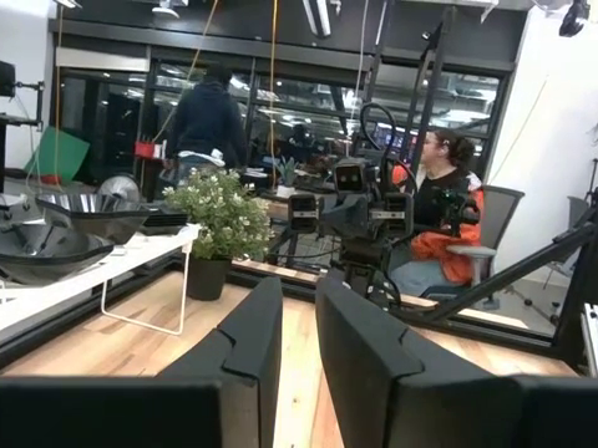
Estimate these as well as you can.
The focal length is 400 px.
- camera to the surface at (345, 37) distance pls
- 4.05 meters
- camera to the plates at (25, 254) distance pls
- 0.27 meters
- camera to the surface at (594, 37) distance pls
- 3.62 meters
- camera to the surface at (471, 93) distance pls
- 3.96 meters
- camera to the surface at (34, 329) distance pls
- 0.45 meters
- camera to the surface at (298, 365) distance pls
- 0.53 meters
